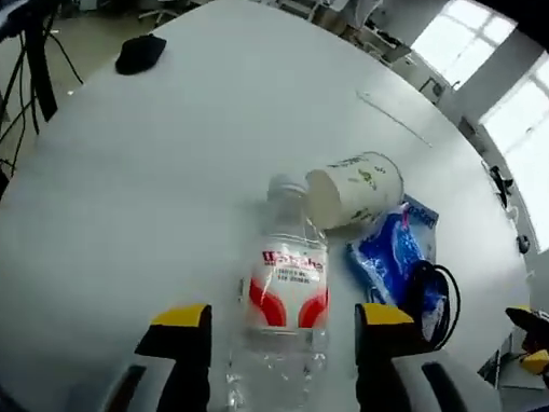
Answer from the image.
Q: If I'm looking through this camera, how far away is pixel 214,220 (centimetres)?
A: 17.5 cm
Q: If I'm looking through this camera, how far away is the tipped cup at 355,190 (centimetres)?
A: 17.5 cm
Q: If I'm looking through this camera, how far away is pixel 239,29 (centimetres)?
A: 39.8 cm
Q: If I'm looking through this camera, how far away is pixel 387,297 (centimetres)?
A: 18.4 cm
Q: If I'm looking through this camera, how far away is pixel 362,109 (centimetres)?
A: 39.6 cm
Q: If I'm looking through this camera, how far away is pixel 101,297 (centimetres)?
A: 11.3 cm
